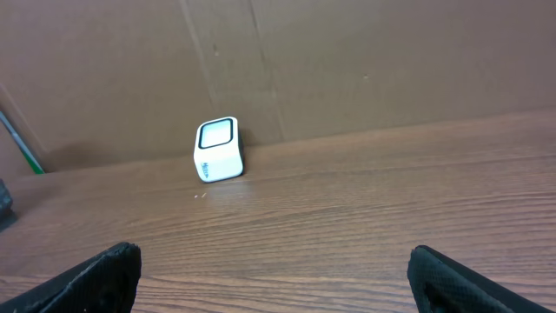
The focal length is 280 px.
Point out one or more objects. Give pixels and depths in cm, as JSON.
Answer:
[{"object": "scanner", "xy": [218, 149], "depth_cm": 53.7}, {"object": "brown cardboard wall", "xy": [348, 60], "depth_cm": 54.4}]

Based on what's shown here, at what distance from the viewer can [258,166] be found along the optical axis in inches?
22.29

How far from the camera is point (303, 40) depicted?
54.5 cm

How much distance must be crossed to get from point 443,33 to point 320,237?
419 mm

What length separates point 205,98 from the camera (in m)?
0.651

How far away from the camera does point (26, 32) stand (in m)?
0.682

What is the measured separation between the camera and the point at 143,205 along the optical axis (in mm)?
534

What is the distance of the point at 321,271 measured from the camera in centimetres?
30.6

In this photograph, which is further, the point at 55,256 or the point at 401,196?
the point at 55,256

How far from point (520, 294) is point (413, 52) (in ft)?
1.359

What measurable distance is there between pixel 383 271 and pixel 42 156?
1037 mm

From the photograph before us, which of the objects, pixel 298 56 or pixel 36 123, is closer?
pixel 298 56

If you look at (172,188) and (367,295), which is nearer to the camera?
(367,295)

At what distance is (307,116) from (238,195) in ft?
0.786

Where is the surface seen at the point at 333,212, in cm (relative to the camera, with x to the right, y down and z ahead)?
(8.0, 7.9, 38.9)

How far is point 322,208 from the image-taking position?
40.3cm

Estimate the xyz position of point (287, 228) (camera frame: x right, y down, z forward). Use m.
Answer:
(0.017, 0.099, 0.382)

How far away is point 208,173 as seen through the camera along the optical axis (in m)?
0.542
